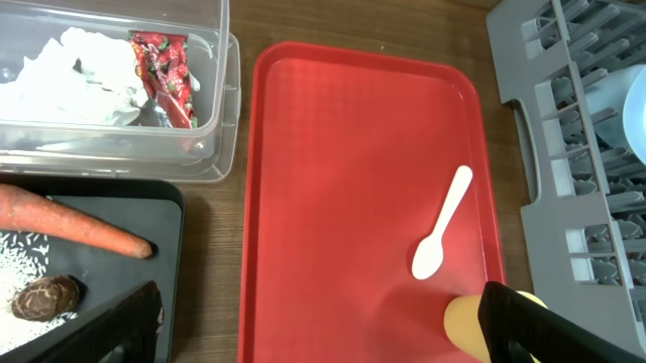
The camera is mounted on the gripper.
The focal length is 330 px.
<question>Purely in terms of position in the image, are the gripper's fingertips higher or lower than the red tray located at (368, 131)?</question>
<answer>lower</answer>
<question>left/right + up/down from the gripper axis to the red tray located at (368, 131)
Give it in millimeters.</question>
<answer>right: 56 millimetres and down: 50 millimetres</answer>
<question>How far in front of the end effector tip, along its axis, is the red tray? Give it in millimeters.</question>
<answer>321 millimetres</answer>
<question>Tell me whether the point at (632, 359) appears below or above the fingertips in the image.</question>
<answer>below</answer>
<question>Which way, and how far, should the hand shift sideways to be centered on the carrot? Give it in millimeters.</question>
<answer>left: 247 millimetres</answer>
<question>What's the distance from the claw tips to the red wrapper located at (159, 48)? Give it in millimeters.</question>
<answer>335 millimetres</answer>
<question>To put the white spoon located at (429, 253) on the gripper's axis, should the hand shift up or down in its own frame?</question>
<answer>down</answer>
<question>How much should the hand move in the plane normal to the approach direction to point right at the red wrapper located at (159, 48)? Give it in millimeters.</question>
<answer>left: 167 millimetres and up: 49 millimetres</answer>
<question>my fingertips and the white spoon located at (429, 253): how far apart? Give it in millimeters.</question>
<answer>310 millimetres</answer>
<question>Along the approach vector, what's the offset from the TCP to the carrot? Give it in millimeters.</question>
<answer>163 millimetres</answer>
